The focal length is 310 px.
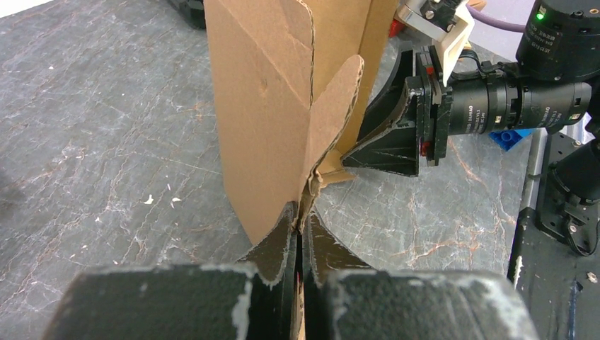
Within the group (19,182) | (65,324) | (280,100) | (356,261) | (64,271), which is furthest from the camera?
(19,182)

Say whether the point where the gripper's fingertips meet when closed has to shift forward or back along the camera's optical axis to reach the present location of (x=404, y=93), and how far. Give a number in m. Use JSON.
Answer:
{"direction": "forward", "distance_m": 0.104}

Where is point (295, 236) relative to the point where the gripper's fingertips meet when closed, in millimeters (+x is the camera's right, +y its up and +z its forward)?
(-1, -4, -43)

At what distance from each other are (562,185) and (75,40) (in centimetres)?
67.1

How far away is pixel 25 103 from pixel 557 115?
526mm

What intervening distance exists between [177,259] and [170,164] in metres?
0.105

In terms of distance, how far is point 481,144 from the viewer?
433 mm

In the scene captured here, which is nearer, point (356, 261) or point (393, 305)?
point (393, 305)

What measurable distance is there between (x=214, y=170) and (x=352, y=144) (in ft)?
0.500

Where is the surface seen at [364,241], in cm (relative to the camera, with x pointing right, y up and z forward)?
(6.2, -7.3, 31.8)

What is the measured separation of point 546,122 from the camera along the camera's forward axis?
254 mm

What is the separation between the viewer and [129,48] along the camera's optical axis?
41.5cm

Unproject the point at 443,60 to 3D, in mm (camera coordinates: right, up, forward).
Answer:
(106, 84, 233)

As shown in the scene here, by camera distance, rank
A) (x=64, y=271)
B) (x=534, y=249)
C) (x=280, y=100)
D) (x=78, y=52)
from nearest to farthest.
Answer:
(x=280, y=100) < (x=64, y=271) < (x=534, y=249) < (x=78, y=52)

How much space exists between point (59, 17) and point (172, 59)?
17.3 cm

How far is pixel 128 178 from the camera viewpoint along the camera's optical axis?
31.0 centimetres

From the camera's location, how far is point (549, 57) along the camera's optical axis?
0.706 feet

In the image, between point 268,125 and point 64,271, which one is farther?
point 64,271

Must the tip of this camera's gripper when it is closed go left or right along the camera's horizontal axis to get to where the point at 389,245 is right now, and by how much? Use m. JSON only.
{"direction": "right", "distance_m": 0.091}

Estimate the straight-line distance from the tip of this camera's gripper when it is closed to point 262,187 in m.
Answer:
0.042

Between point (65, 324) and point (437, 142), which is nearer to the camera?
point (65, 324)

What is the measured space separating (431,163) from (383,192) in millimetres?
77

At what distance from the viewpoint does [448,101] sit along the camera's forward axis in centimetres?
24.0

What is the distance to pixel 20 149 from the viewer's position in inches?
12.08

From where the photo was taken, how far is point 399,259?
314mm

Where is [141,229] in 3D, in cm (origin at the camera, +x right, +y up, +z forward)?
(-15.3, -5.5, 28.4)

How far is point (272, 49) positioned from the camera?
0.396ft
